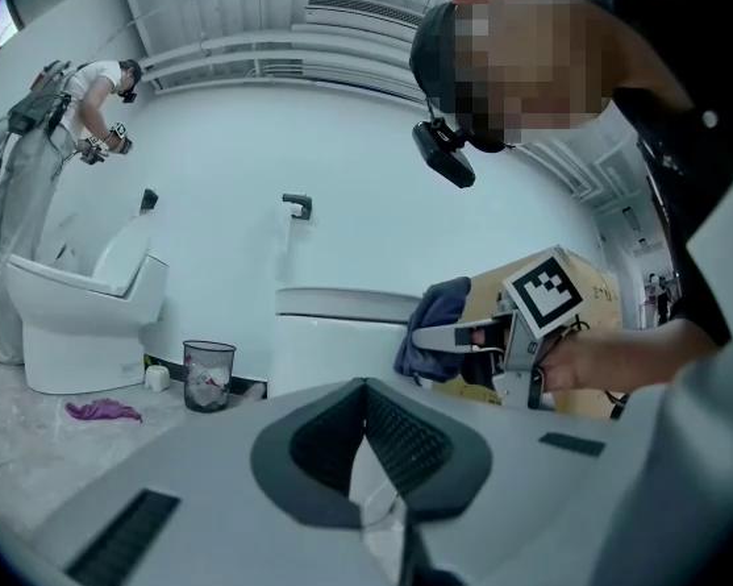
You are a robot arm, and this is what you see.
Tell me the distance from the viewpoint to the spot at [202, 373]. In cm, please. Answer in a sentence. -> In camera coordinates, the spot at [202, 373] has a depth of 62.2 cm.
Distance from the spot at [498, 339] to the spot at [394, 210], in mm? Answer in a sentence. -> The real-world distance between the spot at [394, 210] and the spot at [498, 339] is approximately 1186 mm.
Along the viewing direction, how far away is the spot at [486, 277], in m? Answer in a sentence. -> From the viewpoint of this photo, the spot at [486, 277] is 0.669 m away.
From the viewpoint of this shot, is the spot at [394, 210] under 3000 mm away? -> Yes
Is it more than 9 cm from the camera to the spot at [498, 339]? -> Yes
